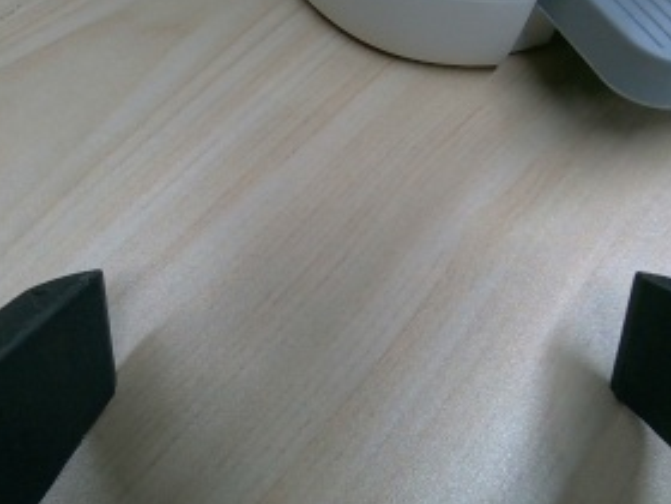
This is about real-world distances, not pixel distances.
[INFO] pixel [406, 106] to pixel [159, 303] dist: 8 cm
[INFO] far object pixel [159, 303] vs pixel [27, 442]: Pixel [159, 303]
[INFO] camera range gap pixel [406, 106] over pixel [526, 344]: 3 cm
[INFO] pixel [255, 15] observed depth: 14 cm
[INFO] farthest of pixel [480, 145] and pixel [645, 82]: Pixel [480, 145]
